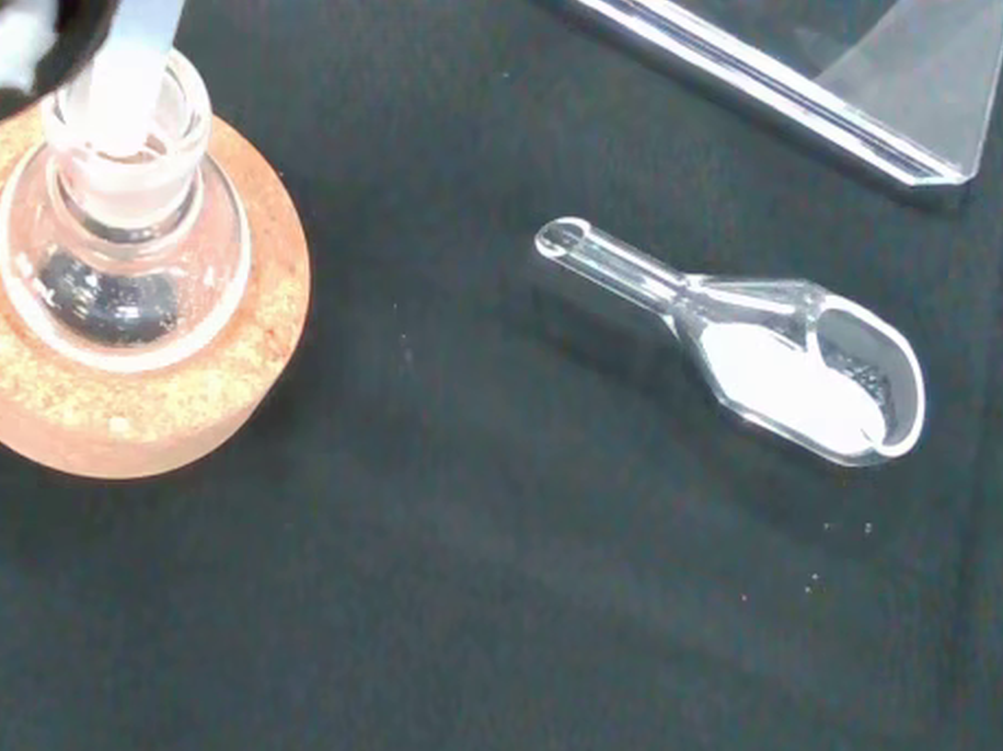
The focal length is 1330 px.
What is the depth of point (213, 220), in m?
0.26
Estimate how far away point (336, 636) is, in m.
0.30
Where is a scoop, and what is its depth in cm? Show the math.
Location: (791, 357)
Edges: (537, 235), (922, 420)
Apparent size = √((922 − 537)² + (420 − 235)²) = 427 px
Real size ≈ 10.8 cm
Depth = focal length × real size ÷ apparent size = 1330 × 10.8 ÷ 427 = 33.6 cm
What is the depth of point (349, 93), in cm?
33.0
